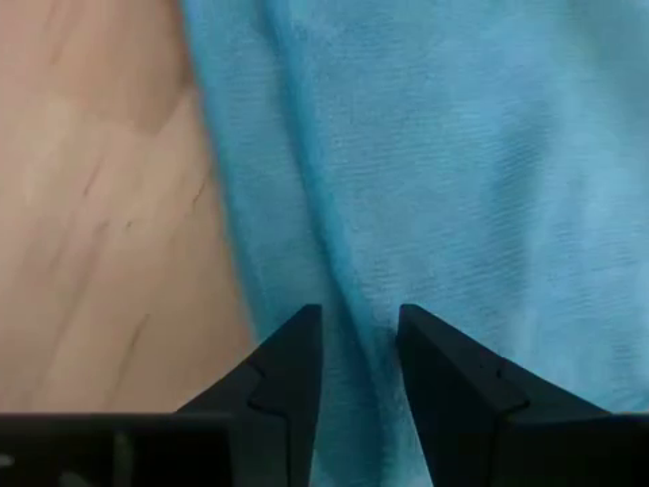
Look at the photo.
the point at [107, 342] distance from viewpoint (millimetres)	98
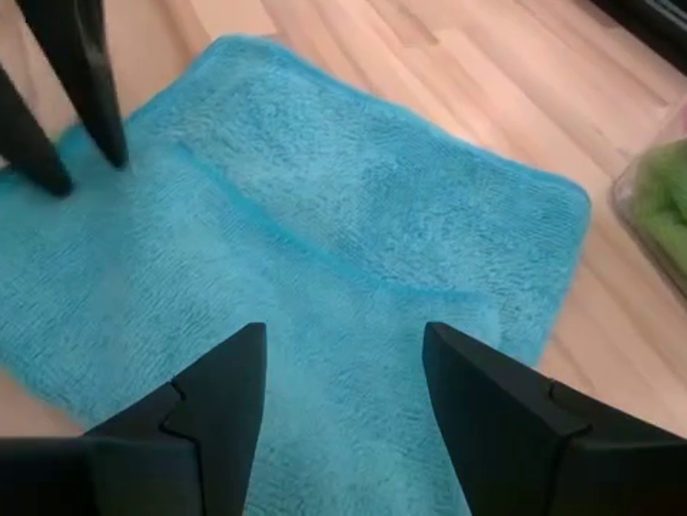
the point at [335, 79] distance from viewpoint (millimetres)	258
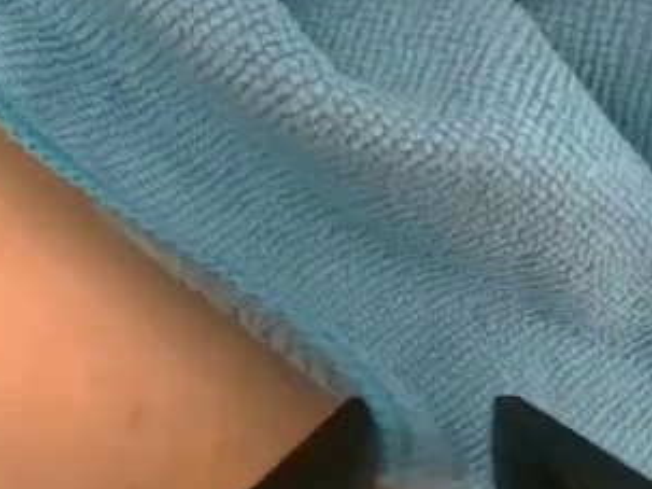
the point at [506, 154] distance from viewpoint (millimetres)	91
